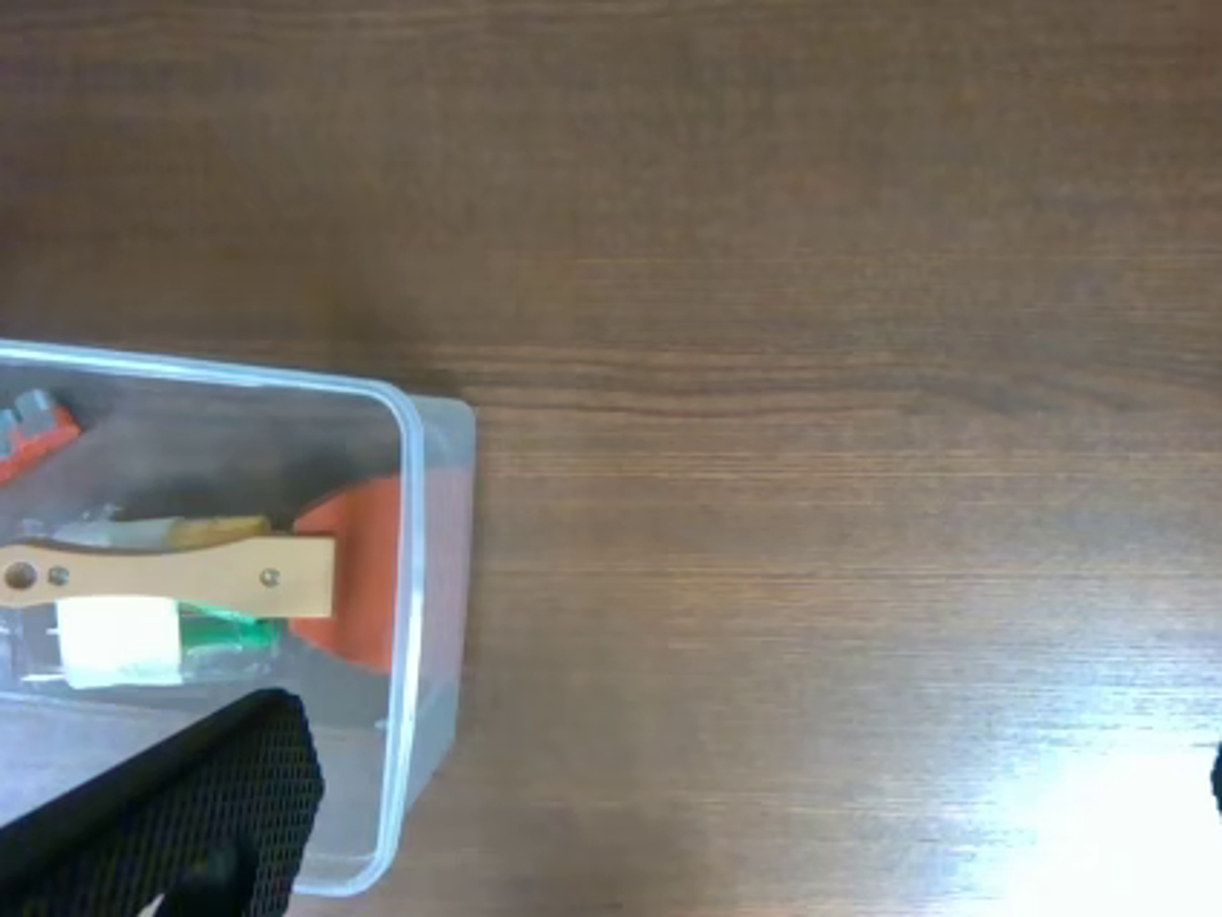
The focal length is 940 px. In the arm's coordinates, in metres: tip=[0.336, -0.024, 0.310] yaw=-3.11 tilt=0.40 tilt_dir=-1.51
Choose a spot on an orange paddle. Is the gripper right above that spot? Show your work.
Orange paddle: at (361, 511)
Spot straight below the gripper: (767, 454)
Offset right in the picture ≈ -0.174 m
Offset up in the picture ≈ -0.024 m
Picture right, in the arm's axes = (cos(yaw), sin(yaw)) = (cos(-3.11), sin(-3.11)) = (-1.000, -0.032)
Picture up, in the arm's axes = (-sin(yaw), cos(yaw)) = (0.032, -1.000)
Move = offset right * picture right + offset up * picture up = -0.174 * (-1.000, -0.032) + (-0.024) * (0.032, -1.000) = (0.173, 0.030) m
Target = tip + move = (0.336, -0.024) + (0.173, 0.030) = (0.509, 0.006) m
Distance to move = sqrt(0.173^2 + 0.030^2) = 0.176 m
Lined up (within 0.02 m)? 0.176 >= 0.02, so no
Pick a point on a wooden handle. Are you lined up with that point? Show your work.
Wooden handle: at (257, 575)
Spot straight below the gripper: (767, 454)
Offset right in the picture ≈ -0.212 m
Offset up in the picture ≈ -0.048 m
Picture right, in the arm's axes = (cos(yaw), sin(yaw)) = (cos(-3.11), sin(-3.11)) = (-1.000, -0.032)
Picture up, in the arm's axes = (-sin(yaw), cos(yaw)) = (0.032, -1.000)
Move = offset right * picture right + offset up * picture up = -0.212 * (-1.000, -0.032) + (-0.048) * (0.032, -1.000) = (0.210, 0.055) m
Target = tip + move = (0.336, -0.024) + (0.210, 0.055) = (0.546, 0.031) m
Distance to move = sqrt(0.210^2 + 0.055^2) = 0.217 m
Lined up (within 0.02 m)? 0.217 >= 0.02, so no
